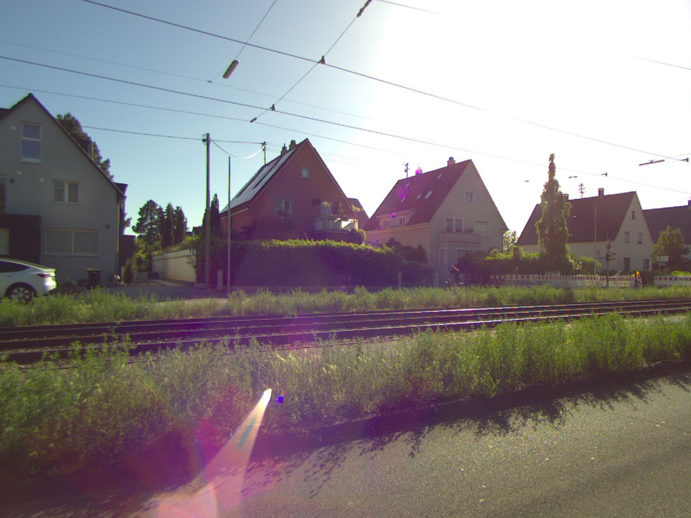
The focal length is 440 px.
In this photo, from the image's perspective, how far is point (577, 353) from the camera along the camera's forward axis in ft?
18.8

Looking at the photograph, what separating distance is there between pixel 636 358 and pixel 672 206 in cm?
7934

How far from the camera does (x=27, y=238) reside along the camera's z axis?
76.8 feet

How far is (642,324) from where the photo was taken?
7539 millimetres

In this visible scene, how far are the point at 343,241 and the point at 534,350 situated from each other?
22.0 m

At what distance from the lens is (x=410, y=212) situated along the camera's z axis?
134ft

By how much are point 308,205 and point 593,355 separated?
2809cm

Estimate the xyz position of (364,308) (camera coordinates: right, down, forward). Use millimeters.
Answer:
(623, 1575, 14534)

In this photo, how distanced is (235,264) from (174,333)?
1422 centimetres

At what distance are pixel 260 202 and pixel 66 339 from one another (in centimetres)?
2220

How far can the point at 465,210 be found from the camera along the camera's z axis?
4040 centimetres

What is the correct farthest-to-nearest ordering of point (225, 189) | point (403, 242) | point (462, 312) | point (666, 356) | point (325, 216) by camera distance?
point (403, 242)
point (325, 216)
point (225, 189)
point (462, 312)
point (666, 356)

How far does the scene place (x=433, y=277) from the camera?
30.9 metres

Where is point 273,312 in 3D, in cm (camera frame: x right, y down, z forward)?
(-211, 151, 1307)

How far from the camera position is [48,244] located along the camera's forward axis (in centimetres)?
2528

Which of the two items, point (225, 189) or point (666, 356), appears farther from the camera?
point (225, 189)

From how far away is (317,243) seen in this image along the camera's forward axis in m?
26.4

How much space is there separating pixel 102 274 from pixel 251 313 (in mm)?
17724

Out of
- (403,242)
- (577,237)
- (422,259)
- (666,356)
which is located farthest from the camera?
(577,237)

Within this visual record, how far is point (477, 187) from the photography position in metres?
41.2

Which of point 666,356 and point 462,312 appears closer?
point 666,356

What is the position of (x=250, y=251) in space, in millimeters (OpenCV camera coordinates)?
(-5188, -403, 24506)

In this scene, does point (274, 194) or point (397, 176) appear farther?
point (397, 176)
